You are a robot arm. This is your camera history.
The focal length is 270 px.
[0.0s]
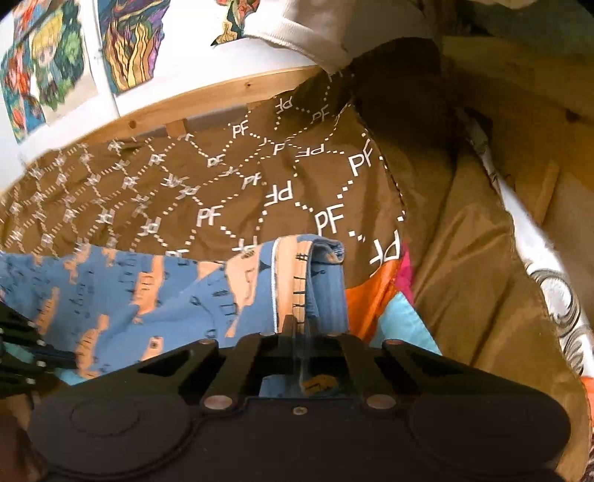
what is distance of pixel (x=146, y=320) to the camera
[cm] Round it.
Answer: 26 cm
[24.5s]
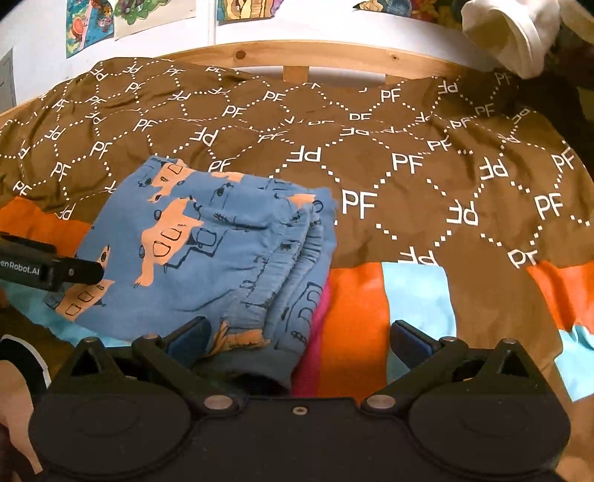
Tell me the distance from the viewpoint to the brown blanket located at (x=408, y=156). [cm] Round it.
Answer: 25 cm
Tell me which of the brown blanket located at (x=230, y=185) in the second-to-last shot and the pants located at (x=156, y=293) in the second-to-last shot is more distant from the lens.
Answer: The brown blanket
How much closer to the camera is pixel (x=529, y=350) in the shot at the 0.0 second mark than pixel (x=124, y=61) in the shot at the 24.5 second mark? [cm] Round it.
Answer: 25 cm
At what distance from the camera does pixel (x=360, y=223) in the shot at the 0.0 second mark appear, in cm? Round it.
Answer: 23 cm
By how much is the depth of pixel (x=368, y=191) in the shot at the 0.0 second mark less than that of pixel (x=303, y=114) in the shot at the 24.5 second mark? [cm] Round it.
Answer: 17 cm
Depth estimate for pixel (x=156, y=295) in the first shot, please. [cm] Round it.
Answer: 29 cm
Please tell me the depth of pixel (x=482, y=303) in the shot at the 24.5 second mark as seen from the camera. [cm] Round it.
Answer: 16 cm
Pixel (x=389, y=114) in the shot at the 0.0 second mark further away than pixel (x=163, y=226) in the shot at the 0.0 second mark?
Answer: No
